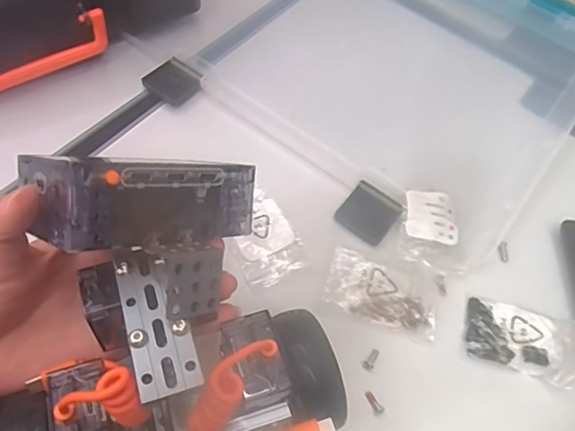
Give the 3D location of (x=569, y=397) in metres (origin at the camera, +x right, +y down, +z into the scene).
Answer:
(0.171, 0.111, 0.316)

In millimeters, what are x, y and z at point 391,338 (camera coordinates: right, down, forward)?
(66, 79, 323)

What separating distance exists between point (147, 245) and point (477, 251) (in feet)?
0.83

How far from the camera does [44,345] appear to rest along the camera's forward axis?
9.20 inches

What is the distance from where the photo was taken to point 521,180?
0.39 metres

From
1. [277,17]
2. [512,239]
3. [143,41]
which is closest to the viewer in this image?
[512,239]

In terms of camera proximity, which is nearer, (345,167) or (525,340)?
(525,340)

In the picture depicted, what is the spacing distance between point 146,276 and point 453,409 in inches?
8.49

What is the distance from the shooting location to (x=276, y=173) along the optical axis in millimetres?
371

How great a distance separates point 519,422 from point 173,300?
0.24 meters

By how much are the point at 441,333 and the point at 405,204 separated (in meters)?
0.09

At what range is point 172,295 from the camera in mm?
182

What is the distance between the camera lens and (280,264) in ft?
1.10

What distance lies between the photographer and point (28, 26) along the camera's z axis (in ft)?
1.13

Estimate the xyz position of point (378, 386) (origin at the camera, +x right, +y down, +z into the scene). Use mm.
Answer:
(55, 105, 307)

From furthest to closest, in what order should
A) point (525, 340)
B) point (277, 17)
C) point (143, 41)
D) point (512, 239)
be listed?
point (277, 17)
point (143, 41)
point (512, 239)
point (525, 340)

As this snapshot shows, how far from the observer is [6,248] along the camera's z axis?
19.5 cm

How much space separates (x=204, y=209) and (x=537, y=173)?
0.961 feet

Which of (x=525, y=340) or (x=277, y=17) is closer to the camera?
(x=525, y=340)

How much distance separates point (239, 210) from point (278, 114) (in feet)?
0.64

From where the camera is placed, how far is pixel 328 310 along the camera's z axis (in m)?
0.32

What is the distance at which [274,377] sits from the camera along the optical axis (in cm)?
22.0

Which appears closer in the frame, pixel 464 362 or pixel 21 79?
pixel 464 362
